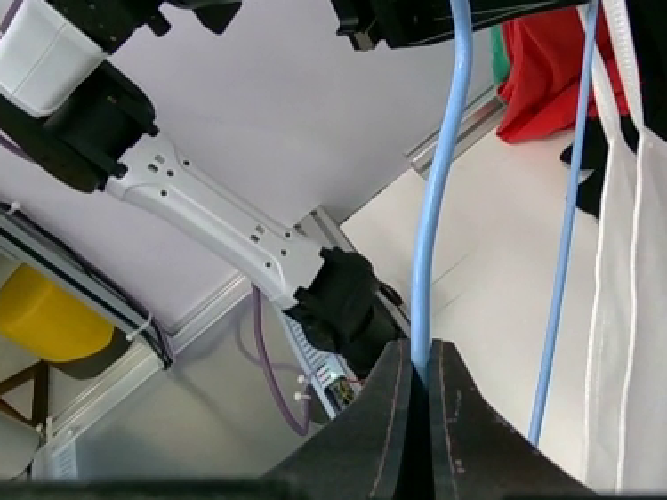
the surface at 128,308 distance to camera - 38.0 inches.
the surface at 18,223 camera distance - 33.6 inches.
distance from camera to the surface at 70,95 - 22.0 inches.
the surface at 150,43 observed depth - 32.3 inches.
